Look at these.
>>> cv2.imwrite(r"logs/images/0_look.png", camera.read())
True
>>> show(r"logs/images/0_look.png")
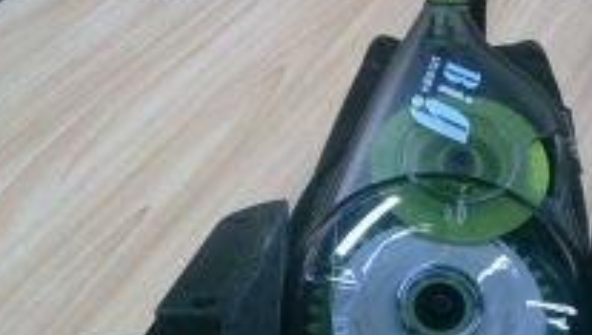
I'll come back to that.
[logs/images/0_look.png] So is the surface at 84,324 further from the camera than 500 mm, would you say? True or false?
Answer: false
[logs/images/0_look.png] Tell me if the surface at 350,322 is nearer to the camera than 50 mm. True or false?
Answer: false
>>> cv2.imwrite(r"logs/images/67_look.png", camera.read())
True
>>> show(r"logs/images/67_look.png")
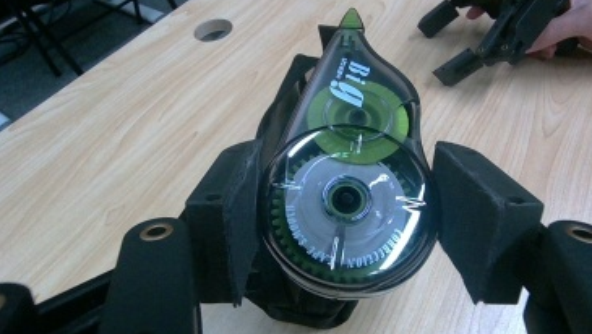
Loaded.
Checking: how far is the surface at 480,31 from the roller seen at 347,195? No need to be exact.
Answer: 385 mm
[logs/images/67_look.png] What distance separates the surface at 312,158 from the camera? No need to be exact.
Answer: 96 mm
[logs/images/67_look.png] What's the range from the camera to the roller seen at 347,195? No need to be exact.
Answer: 93 mm
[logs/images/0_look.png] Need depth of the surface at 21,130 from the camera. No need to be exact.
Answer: 328 mm
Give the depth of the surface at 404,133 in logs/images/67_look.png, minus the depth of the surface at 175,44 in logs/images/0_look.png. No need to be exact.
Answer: -250 mm
